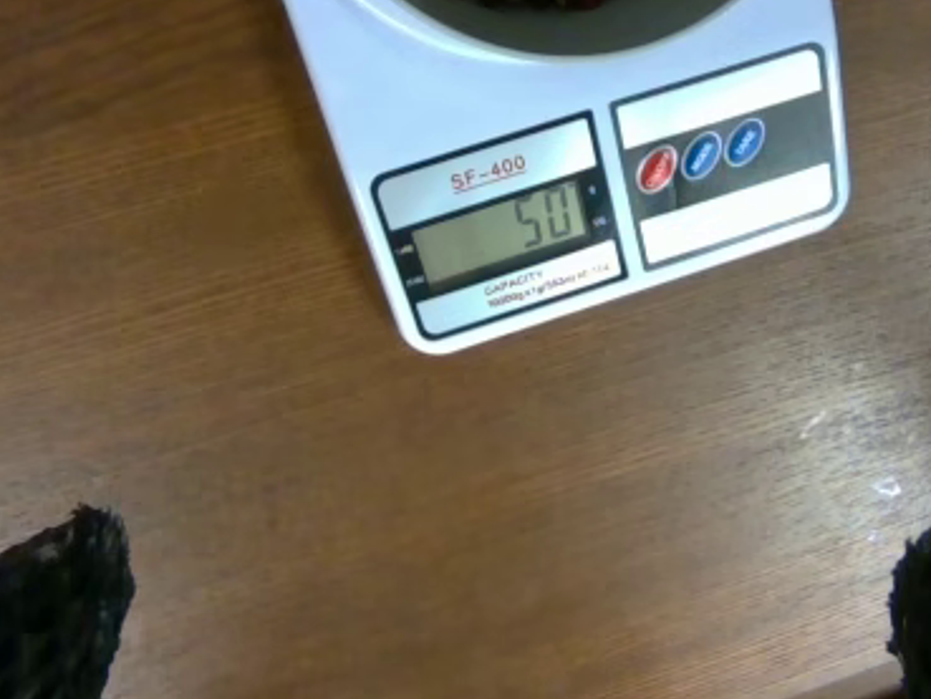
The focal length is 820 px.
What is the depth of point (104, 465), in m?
0.267
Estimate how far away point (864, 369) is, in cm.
30.5
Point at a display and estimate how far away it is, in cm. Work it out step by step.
Location: (510, 230)
Edges: (419, 259), (581, 209)
Apparent span = sqrt((581 - 419)^2 + (259 - 209)^2) = 170 px
Physical span: about 5.1 cm
Distance = focal length * physical span / apparent span = 820 * 5.1 / 170 = 24.6 cm
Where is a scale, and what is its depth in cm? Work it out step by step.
Location: (589, 152)
Edges: (317, 89), (839, 82)
Apparent span = sqrt((839 - 317)^2 + (89 - 82)^2) = 522 px
Physical span: about 15.6 cm
Distance = focal length * physical span / apparent span = 820 * 15.6 / 522 = 24.5 cm
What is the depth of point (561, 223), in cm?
25.2
